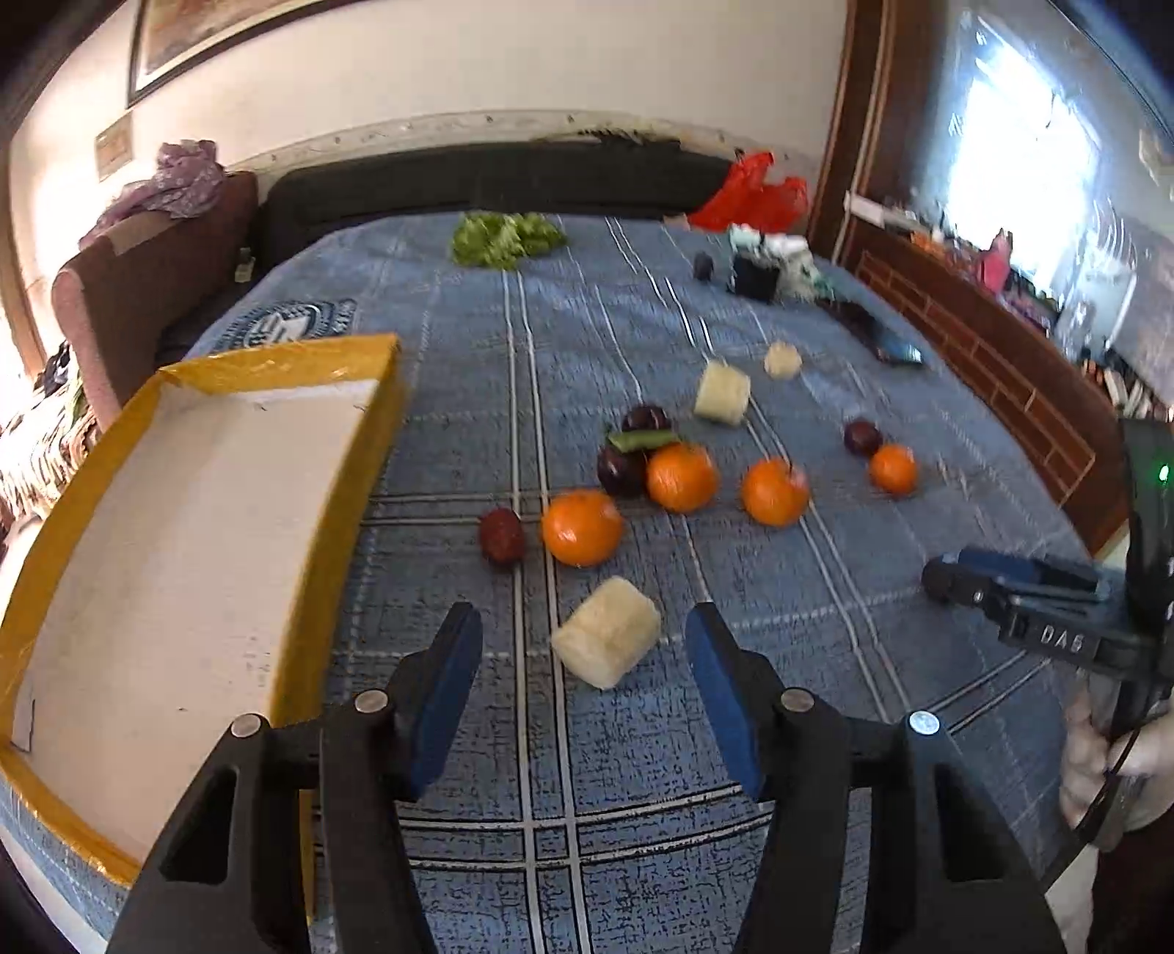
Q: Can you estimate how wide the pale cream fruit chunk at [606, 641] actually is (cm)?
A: 4.0
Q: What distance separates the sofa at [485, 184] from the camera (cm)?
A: 118.5
